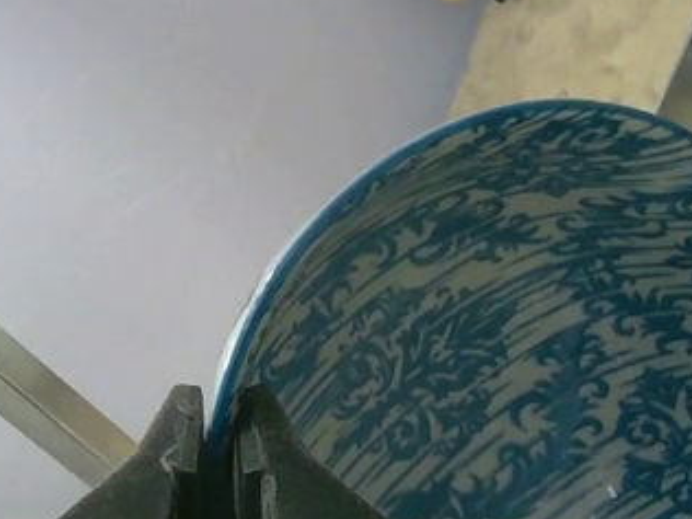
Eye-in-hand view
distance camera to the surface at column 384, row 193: 17 centimeters
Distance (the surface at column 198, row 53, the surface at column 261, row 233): 13 centimeters
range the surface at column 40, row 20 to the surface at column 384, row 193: 48 centimeters
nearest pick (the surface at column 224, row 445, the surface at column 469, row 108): The surface at column 224, row 445
